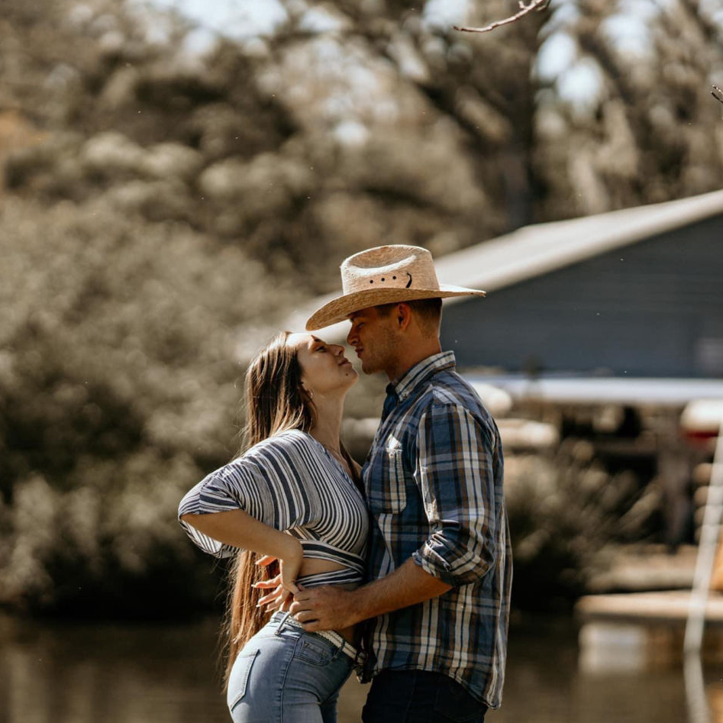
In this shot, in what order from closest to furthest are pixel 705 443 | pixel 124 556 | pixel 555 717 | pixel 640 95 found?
pixel 555 717
pixel 124 556
pixel 705 443
pixel 640 95

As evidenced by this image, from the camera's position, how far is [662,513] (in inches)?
1398

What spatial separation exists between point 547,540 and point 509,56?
32114 millimetres

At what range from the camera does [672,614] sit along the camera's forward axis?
22819mm

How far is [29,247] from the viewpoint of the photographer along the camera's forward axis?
93.9 ft

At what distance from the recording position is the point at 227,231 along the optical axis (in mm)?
56847

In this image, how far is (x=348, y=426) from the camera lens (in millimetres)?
28319

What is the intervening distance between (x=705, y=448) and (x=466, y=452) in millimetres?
28435

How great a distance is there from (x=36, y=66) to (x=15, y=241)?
2906 cm

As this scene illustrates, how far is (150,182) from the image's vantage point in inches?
2171

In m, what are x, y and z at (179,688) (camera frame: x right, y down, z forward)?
(-1.31, 2.36, 19.39)

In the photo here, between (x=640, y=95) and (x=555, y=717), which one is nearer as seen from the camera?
(x=555, y=717)

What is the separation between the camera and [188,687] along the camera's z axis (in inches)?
766

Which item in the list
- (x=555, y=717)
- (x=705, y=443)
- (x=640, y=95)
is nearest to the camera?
(x=555, y=717)

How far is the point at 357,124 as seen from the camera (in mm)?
58760

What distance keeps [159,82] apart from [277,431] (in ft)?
169

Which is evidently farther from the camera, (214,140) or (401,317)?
(214,140)

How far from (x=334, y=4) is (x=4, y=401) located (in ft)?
105

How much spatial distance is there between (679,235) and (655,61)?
20.5 m

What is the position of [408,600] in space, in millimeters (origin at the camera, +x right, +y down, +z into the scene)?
(99, 510, 5739)

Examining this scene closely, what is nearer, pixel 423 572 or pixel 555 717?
pixel 423 572

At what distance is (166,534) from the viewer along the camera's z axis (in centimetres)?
2413

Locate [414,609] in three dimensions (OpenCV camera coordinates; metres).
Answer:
(0.12, 0.54, 5.90)
